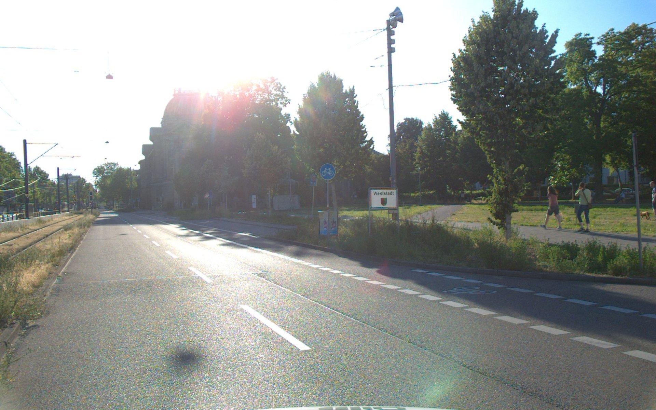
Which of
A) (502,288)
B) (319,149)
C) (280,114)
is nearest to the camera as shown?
(502,288)

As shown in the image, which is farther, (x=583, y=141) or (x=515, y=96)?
(x=583, y=141)

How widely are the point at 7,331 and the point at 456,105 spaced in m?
13.2

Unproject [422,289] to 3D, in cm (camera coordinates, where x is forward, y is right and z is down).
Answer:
(1036, 167, 156)

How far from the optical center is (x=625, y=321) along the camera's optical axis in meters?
7.26

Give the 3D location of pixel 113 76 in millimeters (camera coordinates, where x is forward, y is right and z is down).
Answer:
(28406, -11321, -6168)

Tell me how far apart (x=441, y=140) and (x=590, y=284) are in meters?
69.9

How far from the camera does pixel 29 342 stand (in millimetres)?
6543

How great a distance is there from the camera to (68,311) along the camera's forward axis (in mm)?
8434

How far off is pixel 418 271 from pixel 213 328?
269 inches

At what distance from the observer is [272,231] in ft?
101

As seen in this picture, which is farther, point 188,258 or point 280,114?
point 280,114

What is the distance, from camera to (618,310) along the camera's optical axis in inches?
314

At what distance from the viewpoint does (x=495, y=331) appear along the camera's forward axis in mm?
6787

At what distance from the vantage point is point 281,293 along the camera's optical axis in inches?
394

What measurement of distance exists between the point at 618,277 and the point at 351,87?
19.8 m

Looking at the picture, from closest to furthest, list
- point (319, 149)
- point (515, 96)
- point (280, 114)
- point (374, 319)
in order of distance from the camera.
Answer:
point (374, 319)
point (515, 96)
point (319, 149)
point (280, 114)

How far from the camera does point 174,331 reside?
714 centimetres

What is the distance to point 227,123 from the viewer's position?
74.5 meters

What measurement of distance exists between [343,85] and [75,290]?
2122 centimetres

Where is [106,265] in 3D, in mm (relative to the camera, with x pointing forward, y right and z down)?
(15311, -6310, 1685)

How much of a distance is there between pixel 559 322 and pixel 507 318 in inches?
26.2

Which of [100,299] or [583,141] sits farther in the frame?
[583,141]
